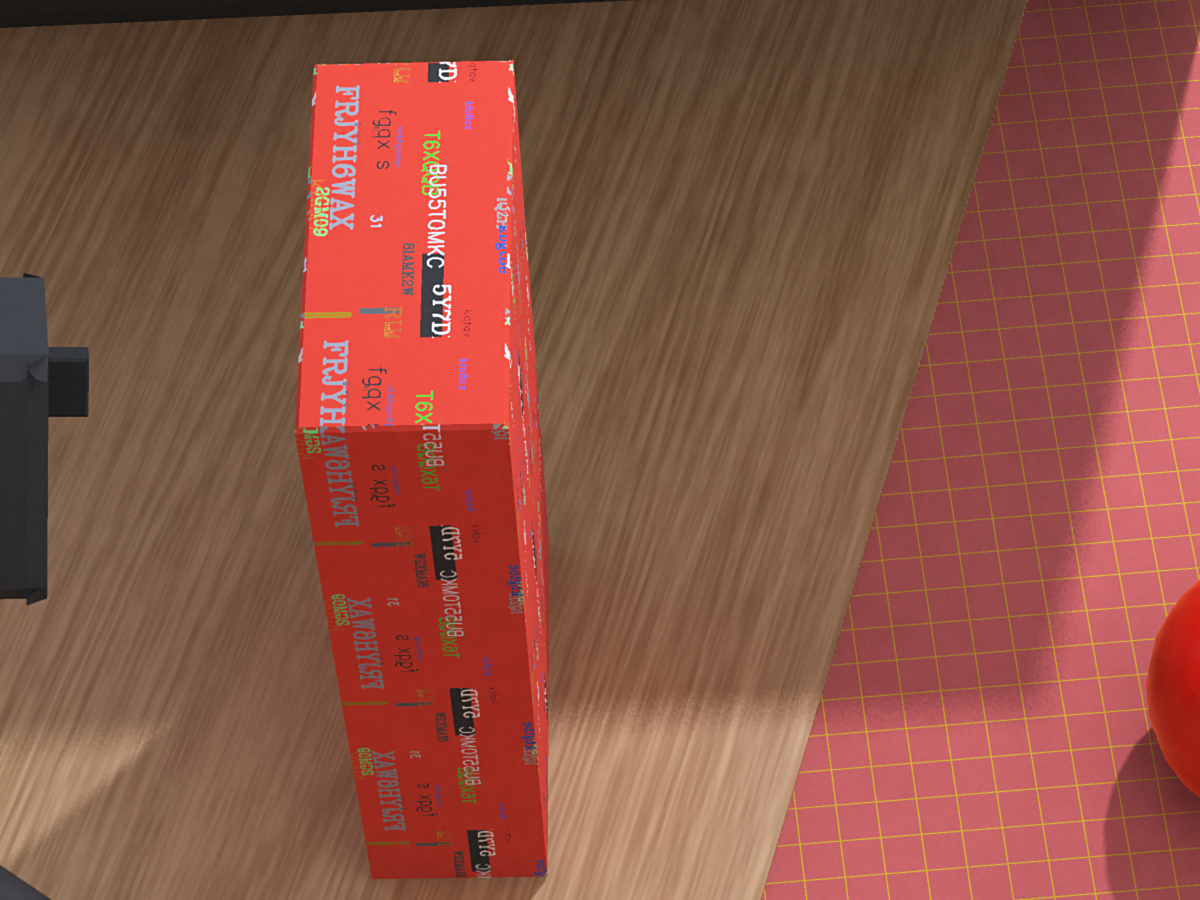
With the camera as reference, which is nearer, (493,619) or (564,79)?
(493,619)

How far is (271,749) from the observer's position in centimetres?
82.6

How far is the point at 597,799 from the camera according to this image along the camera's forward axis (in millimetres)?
816

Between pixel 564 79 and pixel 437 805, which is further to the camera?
pixel 564 79

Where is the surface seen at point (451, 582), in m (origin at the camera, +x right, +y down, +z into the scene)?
(-0.028, 0.025, 0.704)

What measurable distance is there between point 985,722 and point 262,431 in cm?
18.5

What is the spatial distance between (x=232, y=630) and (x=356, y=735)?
0.10m

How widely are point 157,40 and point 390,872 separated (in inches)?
9.87

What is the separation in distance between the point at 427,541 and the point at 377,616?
29 millimetres

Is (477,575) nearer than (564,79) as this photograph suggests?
Yes

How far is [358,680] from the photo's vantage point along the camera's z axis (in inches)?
28.91

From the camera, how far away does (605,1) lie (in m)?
0.94

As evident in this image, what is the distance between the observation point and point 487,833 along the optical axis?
788 millimetres

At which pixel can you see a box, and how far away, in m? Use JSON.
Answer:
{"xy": [428, 462], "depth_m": 0.670}

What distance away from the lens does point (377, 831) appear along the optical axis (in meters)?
0.79

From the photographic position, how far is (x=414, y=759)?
2.497ft

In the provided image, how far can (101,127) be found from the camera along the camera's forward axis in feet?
3.04

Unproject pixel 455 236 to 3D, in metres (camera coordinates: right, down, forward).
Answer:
(-0.027, -0.040, 0.684)
